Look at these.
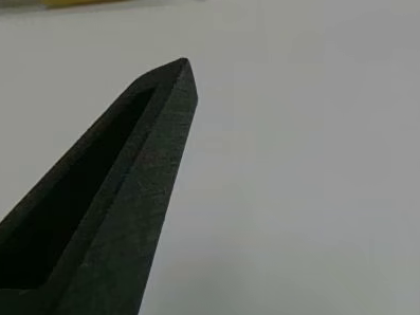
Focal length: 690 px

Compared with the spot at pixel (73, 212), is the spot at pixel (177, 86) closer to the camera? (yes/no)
no

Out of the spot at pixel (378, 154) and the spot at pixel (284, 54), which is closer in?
spot at pixel (378, 154)

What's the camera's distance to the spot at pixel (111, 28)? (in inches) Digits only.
14.6

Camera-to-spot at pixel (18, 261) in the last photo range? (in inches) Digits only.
3.5

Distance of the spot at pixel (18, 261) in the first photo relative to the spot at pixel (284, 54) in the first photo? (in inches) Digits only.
10.1

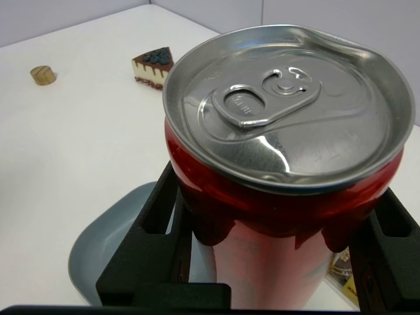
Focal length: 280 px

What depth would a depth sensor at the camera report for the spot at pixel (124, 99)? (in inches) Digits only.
19.0

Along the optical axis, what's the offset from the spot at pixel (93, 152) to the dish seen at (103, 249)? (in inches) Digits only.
-4.1

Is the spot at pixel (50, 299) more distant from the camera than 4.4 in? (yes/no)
yes

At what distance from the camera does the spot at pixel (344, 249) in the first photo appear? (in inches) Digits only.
10.5

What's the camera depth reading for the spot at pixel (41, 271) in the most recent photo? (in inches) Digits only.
11.4

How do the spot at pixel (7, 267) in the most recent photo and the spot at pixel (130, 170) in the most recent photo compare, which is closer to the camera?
spot at pixel (7, 267) in the most recent photo

